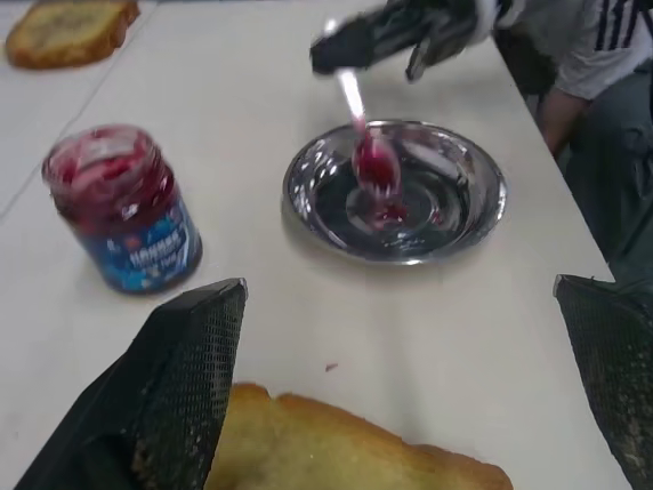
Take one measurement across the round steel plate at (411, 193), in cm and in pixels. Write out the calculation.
True size: about 13.7 cm
Edge pixels: (284, 193), (506, 193)
Apparent size = 506 - 284 = 222 px
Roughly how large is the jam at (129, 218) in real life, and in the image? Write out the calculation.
True size: about 9.1 cm
Edge pixels: (85, 131), (164, 288)
Apparent size = sqrt((164 - 85)^2 + (288 - 131)^2) = 176 px
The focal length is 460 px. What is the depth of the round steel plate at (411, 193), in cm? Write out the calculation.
Distance from the camera = focal length * true size / apparent size = 460 * 13.7 / 222 = 28.4 cm
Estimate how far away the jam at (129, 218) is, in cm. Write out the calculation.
Distance from the camera = focal length * true size / apparent size = 460 * 9.1 / 176 = 23.8 cm
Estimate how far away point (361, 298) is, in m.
0.26
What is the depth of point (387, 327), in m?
0.25
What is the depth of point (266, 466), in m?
0.18
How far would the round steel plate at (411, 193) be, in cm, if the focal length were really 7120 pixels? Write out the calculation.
Distance from the camera = focal length * true size / apparent size = 7120 * 13.7 / 222 = 439.4 cm
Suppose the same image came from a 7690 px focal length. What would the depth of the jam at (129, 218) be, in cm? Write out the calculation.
Distance from the camera = focal length * true size / apparent size = 7690 * 9.1 / 176 = 397.6 cm
